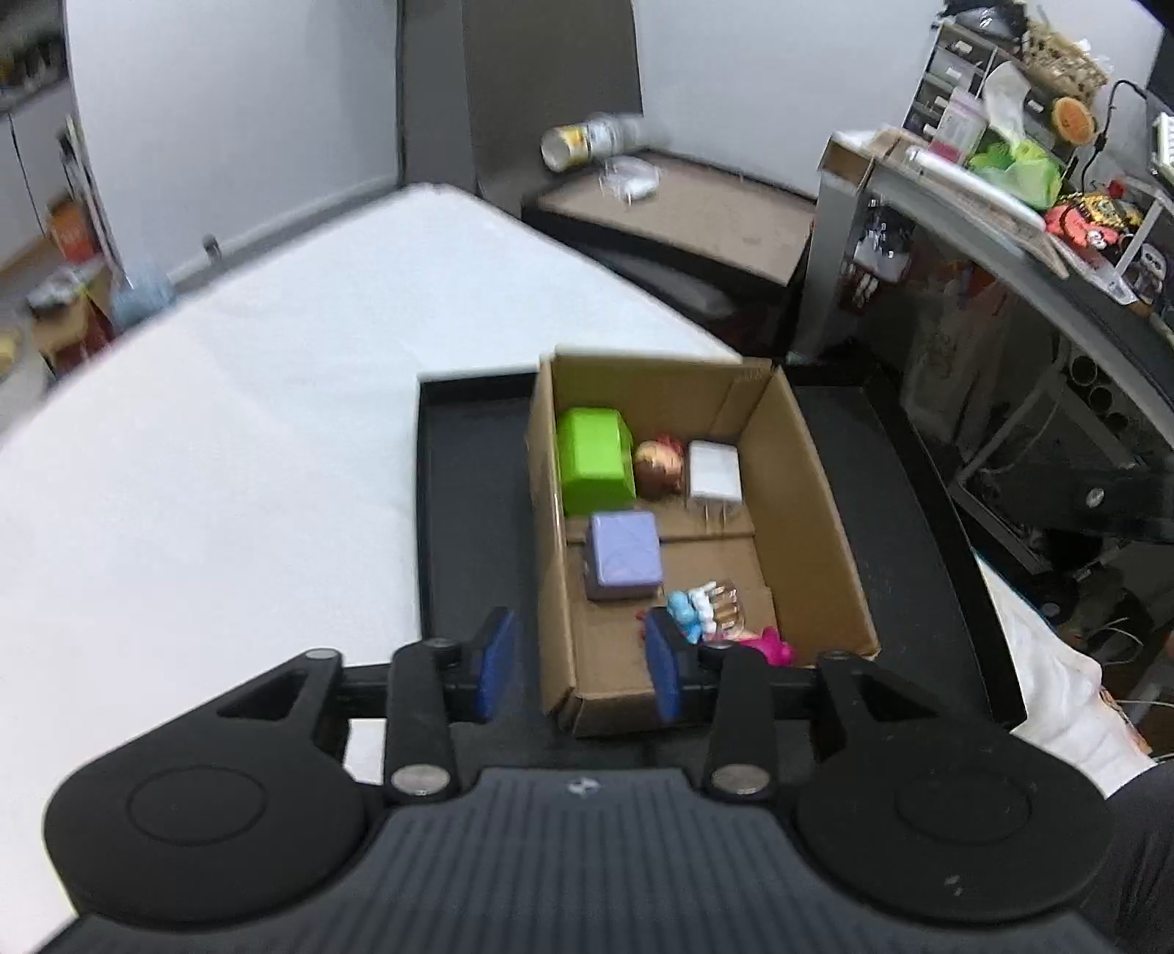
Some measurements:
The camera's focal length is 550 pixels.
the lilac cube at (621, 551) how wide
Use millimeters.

Probably around 43mm.

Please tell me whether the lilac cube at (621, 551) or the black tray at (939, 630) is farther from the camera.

The black tray is more distant.

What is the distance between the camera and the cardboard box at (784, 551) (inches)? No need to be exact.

About 13in from the camera.

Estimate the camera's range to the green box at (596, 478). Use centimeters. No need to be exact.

About 33cm.

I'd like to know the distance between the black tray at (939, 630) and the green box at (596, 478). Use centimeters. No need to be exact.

About 30cm.

